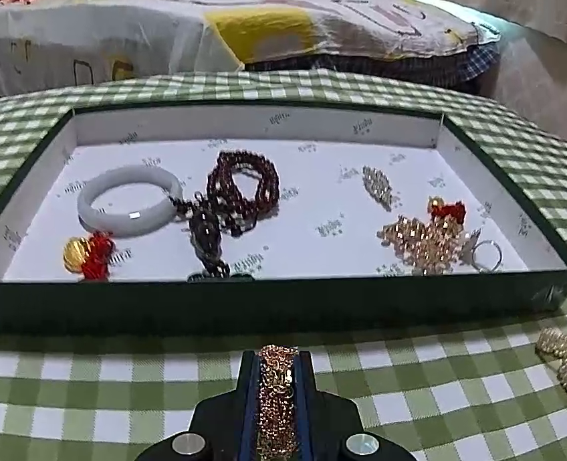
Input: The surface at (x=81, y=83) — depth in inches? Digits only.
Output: 31.3
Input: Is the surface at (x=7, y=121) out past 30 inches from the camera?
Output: nope
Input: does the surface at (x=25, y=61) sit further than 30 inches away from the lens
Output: yep
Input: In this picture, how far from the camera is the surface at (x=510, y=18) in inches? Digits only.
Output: 52.1
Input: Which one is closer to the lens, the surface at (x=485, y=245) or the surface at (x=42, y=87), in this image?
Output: surface at (x=485, y=245)
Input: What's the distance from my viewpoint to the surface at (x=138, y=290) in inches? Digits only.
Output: 6.1
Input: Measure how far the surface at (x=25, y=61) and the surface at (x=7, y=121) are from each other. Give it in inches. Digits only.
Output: 35.4
